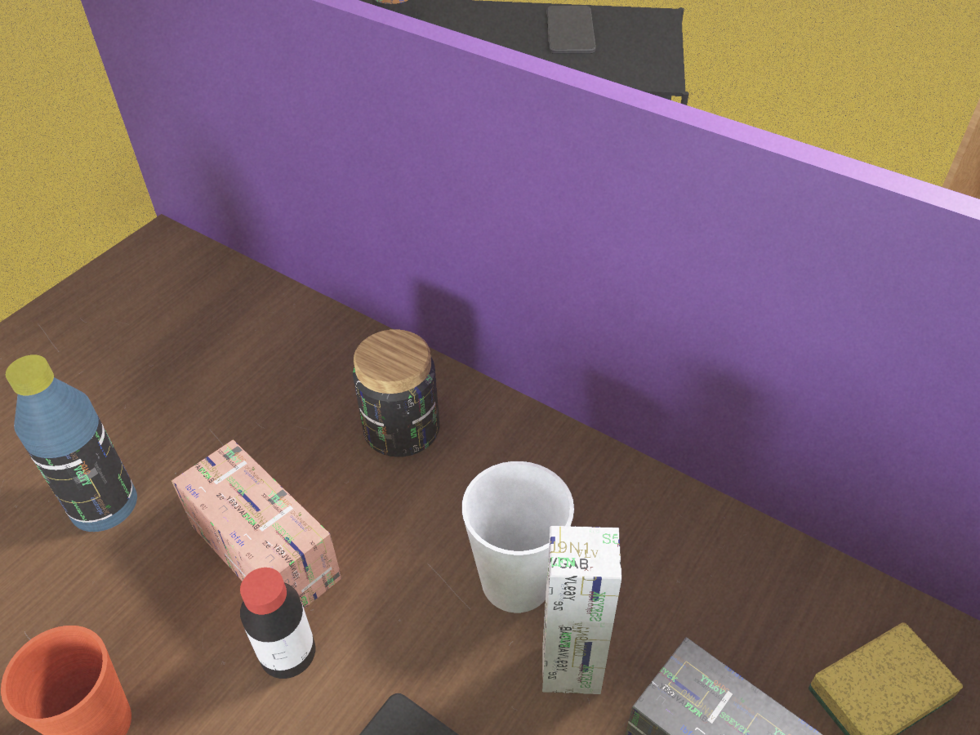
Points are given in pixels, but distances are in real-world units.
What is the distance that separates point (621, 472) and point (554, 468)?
0.061m

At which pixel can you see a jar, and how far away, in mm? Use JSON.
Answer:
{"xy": [396, 392], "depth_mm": 772}

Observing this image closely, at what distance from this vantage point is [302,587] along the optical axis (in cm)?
71.6

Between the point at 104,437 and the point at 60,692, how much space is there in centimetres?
19.9

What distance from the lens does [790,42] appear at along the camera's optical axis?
2.953m

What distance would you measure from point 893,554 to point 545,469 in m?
0.294

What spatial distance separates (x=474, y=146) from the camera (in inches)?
28.24

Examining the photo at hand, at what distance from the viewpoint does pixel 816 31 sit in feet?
9.851

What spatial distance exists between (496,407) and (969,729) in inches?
18.35

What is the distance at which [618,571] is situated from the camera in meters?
0.562

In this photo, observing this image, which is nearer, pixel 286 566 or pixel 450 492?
pixel 286 566

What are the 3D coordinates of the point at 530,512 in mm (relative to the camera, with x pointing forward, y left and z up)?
(730, -33, -117)

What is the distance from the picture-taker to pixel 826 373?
2.145ft

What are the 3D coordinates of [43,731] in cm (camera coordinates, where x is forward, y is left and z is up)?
(60.1, 29.7, -24.2)

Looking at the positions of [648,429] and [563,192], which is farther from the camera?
[648,429]

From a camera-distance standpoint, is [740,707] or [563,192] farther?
[563,192]

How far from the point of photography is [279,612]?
0.641 m

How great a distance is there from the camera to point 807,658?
0.701 meters

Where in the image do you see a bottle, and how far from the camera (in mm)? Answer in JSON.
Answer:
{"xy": [69, 447], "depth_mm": 710}
